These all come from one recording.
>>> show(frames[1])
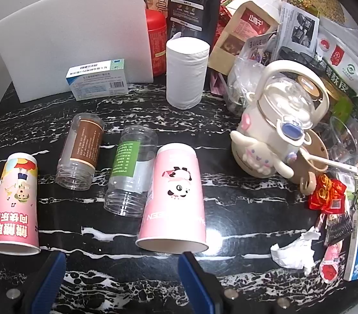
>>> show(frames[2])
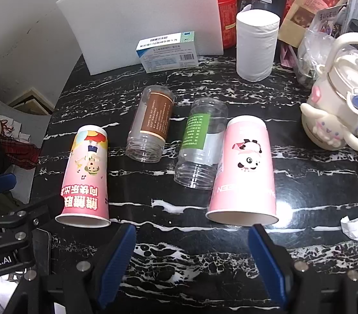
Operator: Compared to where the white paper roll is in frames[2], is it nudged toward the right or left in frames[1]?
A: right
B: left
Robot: B: left
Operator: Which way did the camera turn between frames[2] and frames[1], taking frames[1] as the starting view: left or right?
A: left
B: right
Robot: A: left
